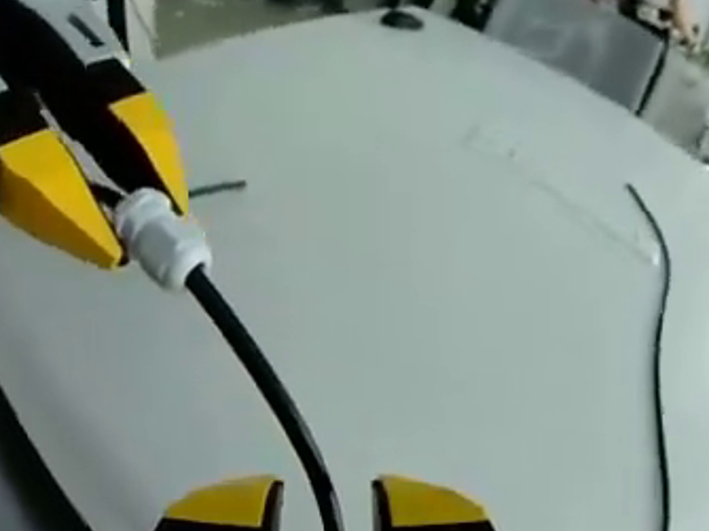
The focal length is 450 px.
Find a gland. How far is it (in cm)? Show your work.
Location: (170, 252)
Endpoints: (139, 265), (182, 218)
Size in the image = √((182 - 139)² + (265 - 218)²) = 64 px
Actual size ≈ 1.7 cm
Depth = focal length · actual size / size in the image = 450 · 1.7 / 64 = 12.0 cm
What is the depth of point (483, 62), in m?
0.820
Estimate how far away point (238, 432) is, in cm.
26.5
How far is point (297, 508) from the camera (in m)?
0.236
